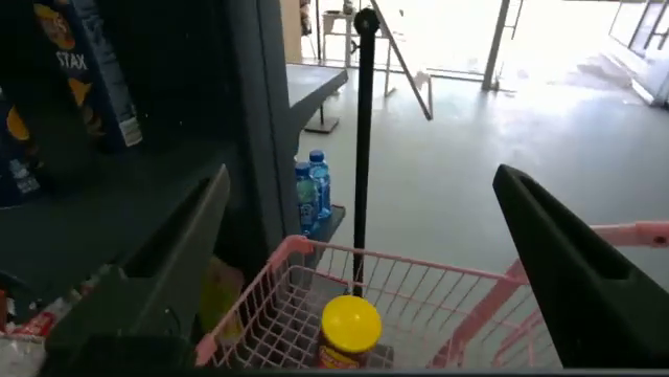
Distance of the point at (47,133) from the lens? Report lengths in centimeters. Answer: 43.1
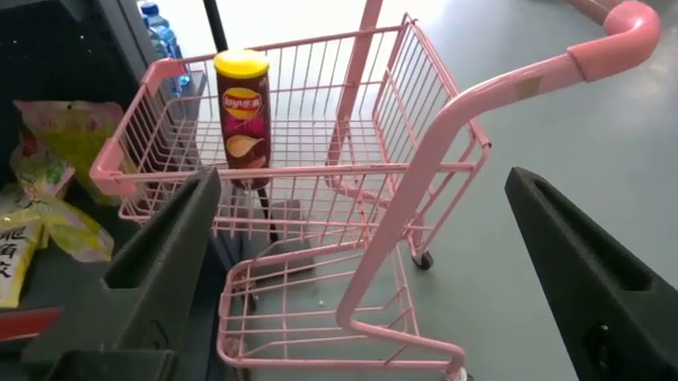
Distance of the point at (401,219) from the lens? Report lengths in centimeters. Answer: 39.3
